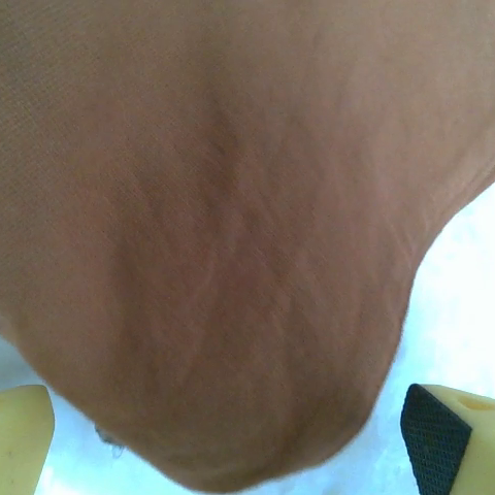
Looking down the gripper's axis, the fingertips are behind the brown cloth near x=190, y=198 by 2.5 centimeters.
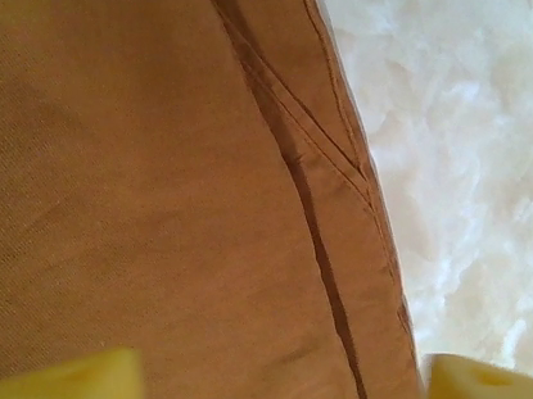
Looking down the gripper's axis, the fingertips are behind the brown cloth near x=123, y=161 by 8.0 centimeters.
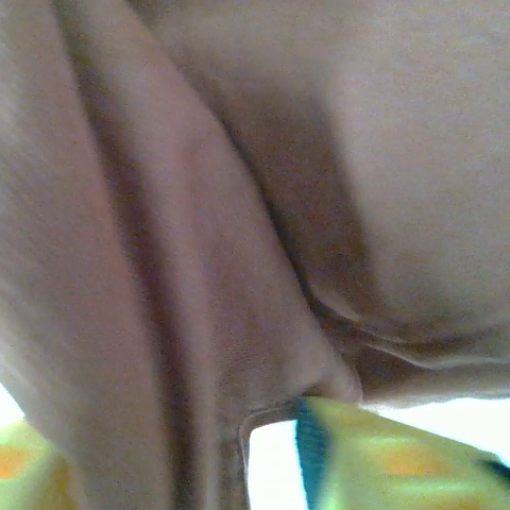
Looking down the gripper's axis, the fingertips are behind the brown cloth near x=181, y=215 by 0.7 centimeters.
